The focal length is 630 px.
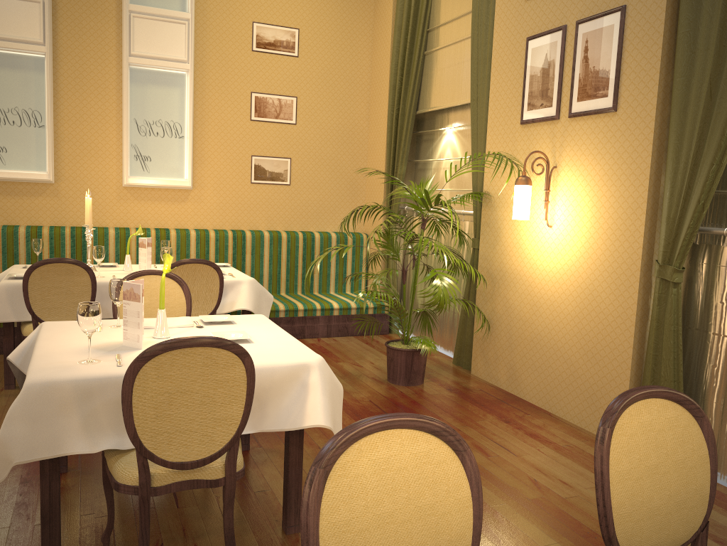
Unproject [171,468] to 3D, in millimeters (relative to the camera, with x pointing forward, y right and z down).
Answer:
(2123, -648, 660)

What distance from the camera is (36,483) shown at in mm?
3008

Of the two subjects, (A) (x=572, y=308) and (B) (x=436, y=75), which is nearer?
(A) (x=572, y=308)

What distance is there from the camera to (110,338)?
2801 mm

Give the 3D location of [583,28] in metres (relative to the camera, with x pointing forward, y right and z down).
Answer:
(4.05, 1.42, -1.57)

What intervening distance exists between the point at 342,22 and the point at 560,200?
12.4 feet

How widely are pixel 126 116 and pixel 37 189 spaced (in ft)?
3.51

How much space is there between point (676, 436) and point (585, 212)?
2.58 meters

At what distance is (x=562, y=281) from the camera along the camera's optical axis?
4.26 metres

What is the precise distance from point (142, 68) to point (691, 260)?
17.0 feet

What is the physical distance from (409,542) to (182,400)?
104 cm

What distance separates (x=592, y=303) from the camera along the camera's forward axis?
13.2 ft

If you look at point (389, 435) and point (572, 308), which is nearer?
point (389, 435)

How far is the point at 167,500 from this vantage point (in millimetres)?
2907

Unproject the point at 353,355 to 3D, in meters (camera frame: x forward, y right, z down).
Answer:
(5.70, -0.09, 0.75)

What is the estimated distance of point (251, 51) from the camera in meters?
6.52

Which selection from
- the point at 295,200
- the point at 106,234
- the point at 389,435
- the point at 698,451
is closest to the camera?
the point at 389,435

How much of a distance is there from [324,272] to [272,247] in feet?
2.16

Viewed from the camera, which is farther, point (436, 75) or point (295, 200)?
point (295, 200)

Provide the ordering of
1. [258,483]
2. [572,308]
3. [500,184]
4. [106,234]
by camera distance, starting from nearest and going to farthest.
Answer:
[258,483] → [572,308] → [500,184] → [106,234]

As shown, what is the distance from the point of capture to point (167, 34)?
241 inches

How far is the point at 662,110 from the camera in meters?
3.57

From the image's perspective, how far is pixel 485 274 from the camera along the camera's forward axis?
16.7 ft
